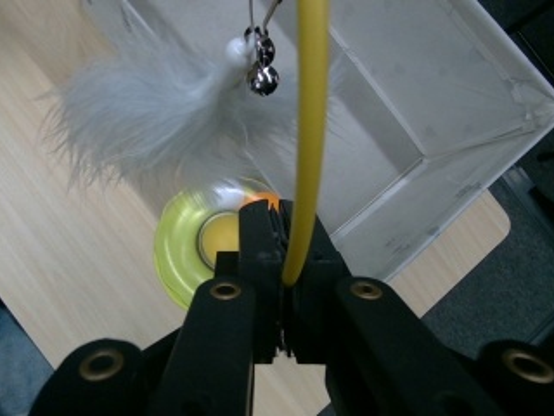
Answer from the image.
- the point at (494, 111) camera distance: 43.0 cm
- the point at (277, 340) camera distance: 8.7 cm
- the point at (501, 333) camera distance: 127.9 cm
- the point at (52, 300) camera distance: 42.0 cm
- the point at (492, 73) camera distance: 40.8 cm
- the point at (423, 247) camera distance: 32.1 cm
